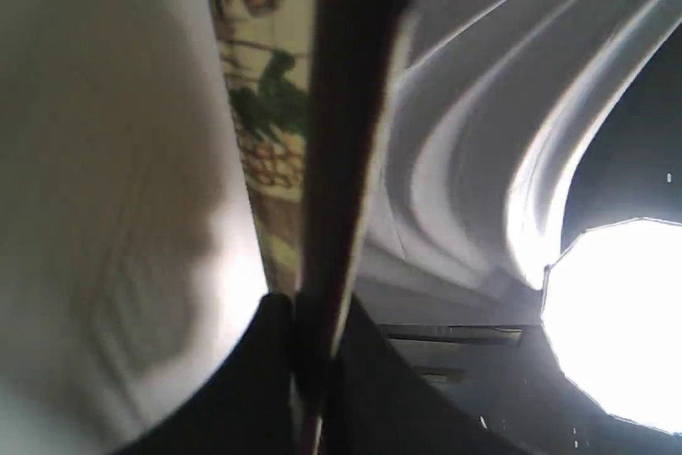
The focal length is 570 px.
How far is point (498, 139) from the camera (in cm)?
182.2
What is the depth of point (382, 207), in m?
2.180
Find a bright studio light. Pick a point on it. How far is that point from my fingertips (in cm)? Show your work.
Where the fingertips would meet: at (306, 336), depth ≈ 12.2 cm
Bright studio light: at (627, 317), depth ≈ 248.9 cm
Forward = object depth − fingertip depth = 248.9 − 12.2 = 236.7 cm
Right of the fingertips ≈ 140.9 cm
Down from the fingertips ≈ 48.8 cm
Straight-line distance = √(forward² + right² + down²) = √(236.7² + 140.9² + 48.8²) = 279.8 cm
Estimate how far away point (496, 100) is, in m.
1.680
